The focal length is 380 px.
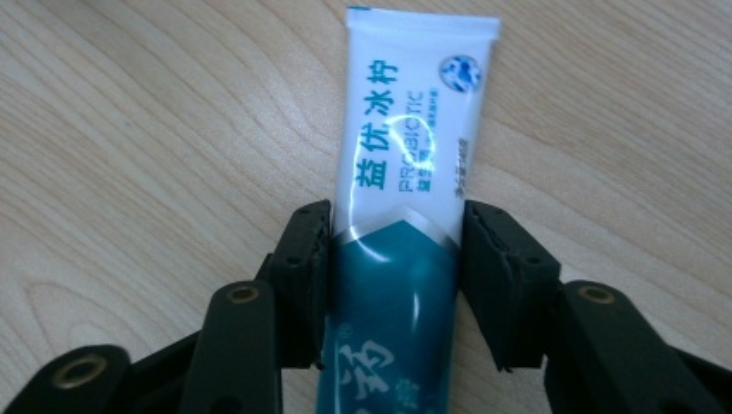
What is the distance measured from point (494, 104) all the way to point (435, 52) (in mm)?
32

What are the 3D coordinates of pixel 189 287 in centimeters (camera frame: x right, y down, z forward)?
(-5.4, 2.4, 11.5)

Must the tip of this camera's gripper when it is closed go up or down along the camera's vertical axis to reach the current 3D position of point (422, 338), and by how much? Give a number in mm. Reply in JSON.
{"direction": "down", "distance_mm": 20}

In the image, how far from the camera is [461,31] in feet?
0.32

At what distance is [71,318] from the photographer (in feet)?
0.38

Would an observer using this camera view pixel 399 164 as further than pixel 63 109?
No

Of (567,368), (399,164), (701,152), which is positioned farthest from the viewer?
(701,152)

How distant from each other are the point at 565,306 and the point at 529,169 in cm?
5.7

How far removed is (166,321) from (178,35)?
0.09 meters

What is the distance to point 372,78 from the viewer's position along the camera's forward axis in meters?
0.09

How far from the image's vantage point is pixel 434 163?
9.0 centimetres

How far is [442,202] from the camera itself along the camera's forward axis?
0.09 metres

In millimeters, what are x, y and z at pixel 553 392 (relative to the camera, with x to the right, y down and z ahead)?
(35, 35, 70)

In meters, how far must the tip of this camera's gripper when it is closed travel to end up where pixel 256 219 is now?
0.04

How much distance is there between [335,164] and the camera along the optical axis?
0.12 meters

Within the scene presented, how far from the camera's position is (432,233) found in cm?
8.7

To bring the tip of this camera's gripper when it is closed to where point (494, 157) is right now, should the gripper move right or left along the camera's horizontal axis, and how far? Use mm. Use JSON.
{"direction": "right", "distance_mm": 31}

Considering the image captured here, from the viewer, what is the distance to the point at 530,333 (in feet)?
0.23

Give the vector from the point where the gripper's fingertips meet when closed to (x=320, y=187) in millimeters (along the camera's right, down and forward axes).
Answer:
(-23, -15, 4)

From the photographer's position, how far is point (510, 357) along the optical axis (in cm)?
7.2

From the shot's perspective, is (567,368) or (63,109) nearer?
(567,368)

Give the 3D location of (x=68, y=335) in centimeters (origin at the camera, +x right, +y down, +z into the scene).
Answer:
(-9.2, 4.0, 11.5)

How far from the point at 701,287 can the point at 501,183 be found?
6.3cm

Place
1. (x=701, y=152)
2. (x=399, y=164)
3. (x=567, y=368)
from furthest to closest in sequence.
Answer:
(x=701, y=152)
(x=399, y=164)
(x=567, y=368)

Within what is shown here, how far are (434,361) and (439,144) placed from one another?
0.164 ft

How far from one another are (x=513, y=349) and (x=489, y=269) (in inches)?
0.63

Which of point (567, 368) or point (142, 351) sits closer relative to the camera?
point (567, 368)
